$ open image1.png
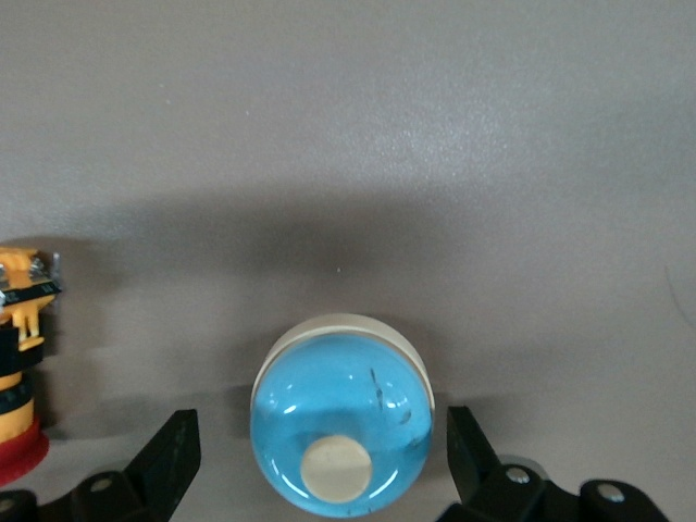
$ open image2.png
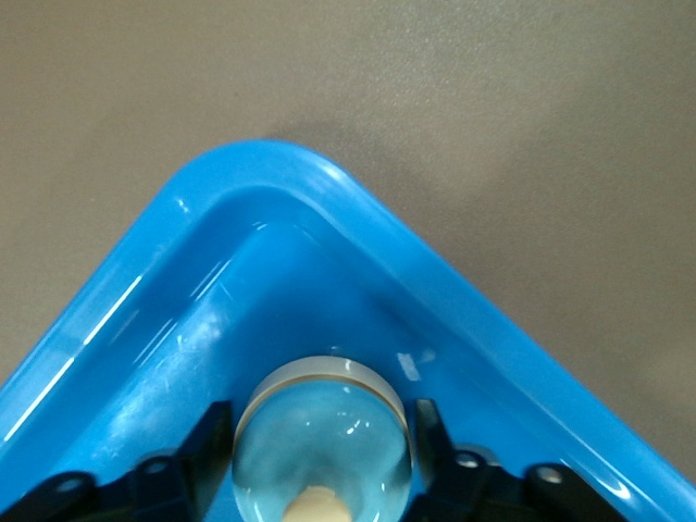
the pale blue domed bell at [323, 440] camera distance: 4.8 inches.
